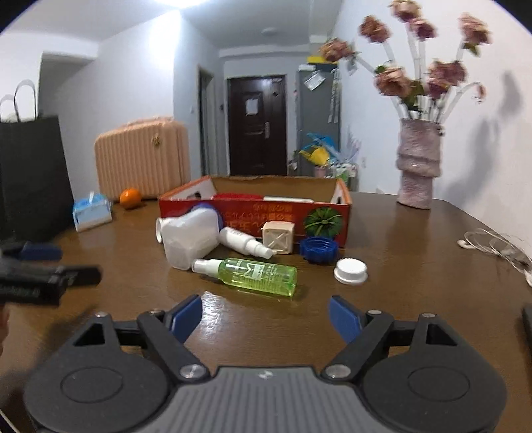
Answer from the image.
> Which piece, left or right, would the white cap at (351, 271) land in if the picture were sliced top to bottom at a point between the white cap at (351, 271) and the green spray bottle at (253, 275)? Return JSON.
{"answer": "right"}
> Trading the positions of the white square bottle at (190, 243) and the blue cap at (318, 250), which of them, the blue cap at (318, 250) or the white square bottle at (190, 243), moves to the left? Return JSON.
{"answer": "the blue cap"}
